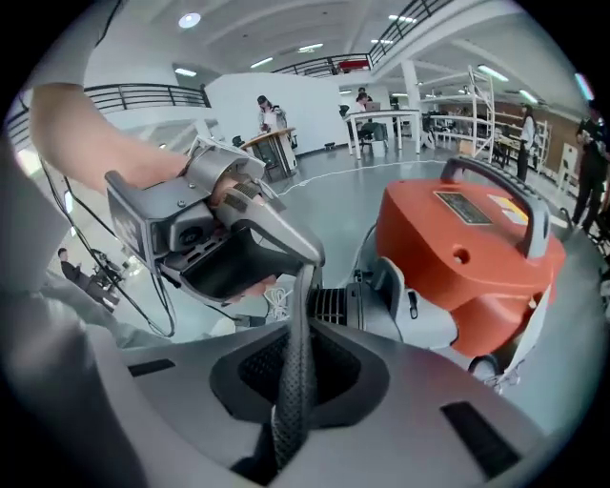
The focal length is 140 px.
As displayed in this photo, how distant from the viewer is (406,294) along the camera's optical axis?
0.095 meters

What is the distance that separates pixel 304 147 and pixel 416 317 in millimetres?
4993

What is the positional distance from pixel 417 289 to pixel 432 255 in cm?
3.2

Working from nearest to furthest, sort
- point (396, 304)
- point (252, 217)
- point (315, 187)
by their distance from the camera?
point (396, 304) → point (252, 217) → point (315, 187)

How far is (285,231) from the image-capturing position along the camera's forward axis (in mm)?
115

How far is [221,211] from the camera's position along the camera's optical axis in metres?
0.110

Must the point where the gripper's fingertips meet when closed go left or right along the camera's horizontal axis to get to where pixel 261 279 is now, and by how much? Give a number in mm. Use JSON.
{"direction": "left", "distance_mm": 32}

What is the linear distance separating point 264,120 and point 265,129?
0.502ft

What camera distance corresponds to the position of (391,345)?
6.2 centimetres

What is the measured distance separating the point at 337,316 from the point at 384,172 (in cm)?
184.7

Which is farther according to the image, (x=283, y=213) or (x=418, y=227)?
(x=283, y=213)

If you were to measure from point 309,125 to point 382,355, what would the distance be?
16.721 ft

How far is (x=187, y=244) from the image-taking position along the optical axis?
85mm

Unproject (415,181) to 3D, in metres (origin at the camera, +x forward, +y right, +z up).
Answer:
(0.147, 0.140, 0.084)

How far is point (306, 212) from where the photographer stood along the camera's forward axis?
3.666ft

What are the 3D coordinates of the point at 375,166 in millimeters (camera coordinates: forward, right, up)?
(1660, 939, 1089)

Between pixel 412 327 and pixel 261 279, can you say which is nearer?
pixel 412 327

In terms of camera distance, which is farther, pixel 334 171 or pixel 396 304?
pixel 334 171

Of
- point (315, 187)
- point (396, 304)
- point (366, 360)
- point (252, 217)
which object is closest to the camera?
point (366, 360)

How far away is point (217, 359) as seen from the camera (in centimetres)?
5.0

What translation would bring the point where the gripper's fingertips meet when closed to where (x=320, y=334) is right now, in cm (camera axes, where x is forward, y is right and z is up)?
(-2.5, 1.7, 0.0)

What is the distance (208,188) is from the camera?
8.7 cm

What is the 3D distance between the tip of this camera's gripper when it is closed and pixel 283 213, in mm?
84

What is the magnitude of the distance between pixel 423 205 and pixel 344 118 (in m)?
3.194

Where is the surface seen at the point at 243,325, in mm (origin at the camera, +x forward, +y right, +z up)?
(502, -238, -303)

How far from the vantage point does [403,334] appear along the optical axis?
86 mm

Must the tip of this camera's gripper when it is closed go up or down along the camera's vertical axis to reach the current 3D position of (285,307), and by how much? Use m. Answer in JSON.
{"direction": "down", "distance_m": 0.165}
